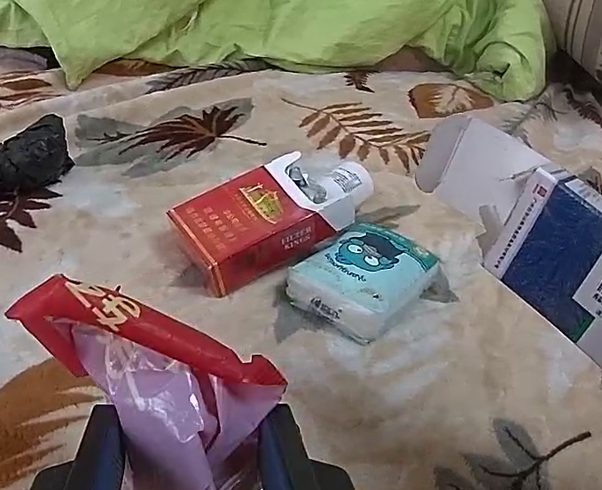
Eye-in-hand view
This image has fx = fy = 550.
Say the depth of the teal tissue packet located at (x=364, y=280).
26.7 cm.

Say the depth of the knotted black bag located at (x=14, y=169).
29.8 cm.

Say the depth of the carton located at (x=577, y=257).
13.2 cm.

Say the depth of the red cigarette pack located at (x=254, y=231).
27.6 cm.

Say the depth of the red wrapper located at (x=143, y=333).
10.4 cm.

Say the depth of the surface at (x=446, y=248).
34.1 cm.

